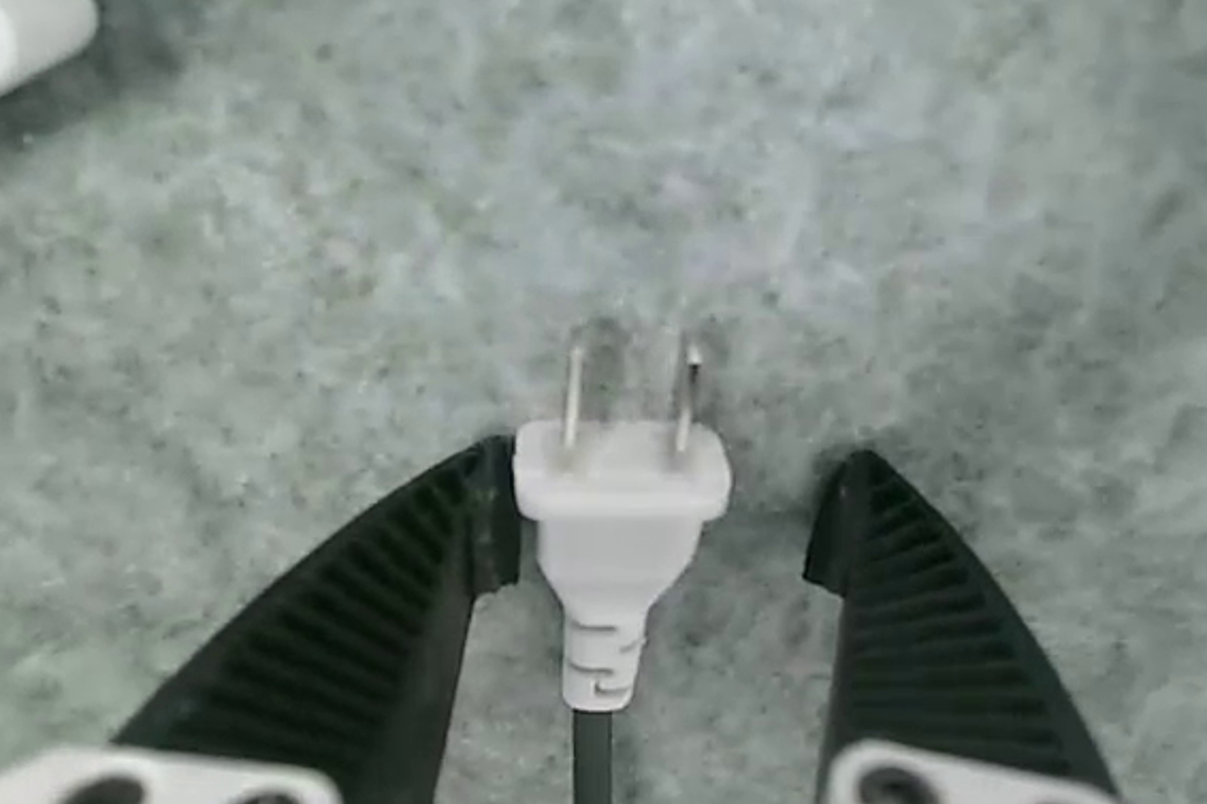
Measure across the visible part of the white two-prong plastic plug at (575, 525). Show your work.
True span ≈ 2.1 cm
Opposite edges: (517, 497), (678, 577)
Span in the image = √((678 − 517)² + (577 − 497)²) = 180 px
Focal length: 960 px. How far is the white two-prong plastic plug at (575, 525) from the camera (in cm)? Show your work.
Distance from the camera = focal length × true span ÷ span in the image = 960 × 2.1 ÷ 180 = 11.2 cm
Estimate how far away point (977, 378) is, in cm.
11.5
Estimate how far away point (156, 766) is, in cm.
7.0
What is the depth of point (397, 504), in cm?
10.5
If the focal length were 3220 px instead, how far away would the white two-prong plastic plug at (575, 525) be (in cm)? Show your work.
Distance from the camera = focal length × true span ÷ span in the image = 3220 × 2.1 ÷ 180 = 37.6 cm
